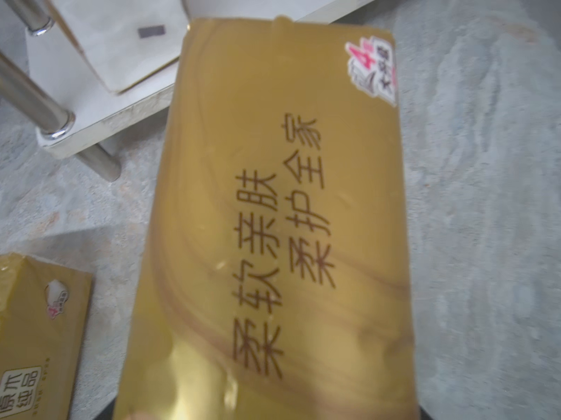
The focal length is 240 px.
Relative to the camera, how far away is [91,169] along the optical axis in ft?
0.84

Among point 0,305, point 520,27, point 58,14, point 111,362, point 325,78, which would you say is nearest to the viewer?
point 325,78

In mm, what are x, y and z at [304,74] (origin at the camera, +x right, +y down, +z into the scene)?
(7, -40, 78)

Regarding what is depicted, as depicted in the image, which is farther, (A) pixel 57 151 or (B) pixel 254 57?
(A) pixel 57 151

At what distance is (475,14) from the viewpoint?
0.987ft

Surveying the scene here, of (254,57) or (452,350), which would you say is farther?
(452,350)

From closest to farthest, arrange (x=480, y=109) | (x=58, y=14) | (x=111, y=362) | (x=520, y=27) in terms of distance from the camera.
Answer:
(x=58, y=14)
(x=111, y=362)
(x=480, y=109)
(x=520, y=27)

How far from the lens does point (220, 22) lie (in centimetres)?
8.8

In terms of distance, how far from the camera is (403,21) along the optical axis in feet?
1.01

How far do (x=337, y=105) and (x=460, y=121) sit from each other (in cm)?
23.4

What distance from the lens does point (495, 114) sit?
24.5 cm

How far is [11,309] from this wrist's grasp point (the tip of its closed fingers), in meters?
0.17

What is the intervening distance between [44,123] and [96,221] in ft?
0.30

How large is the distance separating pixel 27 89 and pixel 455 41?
0.41 metres

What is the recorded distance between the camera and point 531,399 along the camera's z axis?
0.511 ft

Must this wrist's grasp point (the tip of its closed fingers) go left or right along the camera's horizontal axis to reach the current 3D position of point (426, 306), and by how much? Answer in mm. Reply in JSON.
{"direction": "right", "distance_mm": 114}

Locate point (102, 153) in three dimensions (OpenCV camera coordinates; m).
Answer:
(-0.179, -0.053, 0.224)

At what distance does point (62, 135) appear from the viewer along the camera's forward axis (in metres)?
0.19

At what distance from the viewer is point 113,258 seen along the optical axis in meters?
0.21

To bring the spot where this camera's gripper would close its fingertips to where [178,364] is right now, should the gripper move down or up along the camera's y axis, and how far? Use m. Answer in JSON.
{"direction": "up", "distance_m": 0.025}

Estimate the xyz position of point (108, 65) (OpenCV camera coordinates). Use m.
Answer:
(-0.137, -0.107, 0.181)

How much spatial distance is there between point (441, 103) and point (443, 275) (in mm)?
165

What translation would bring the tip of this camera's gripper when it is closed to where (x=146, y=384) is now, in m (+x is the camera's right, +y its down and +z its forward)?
(-0.022, -0.020, -0.045)

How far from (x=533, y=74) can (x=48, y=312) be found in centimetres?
47.2

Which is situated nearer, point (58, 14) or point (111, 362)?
point (58, 14)

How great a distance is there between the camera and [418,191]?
8.57 inches

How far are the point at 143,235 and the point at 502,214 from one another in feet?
1.03
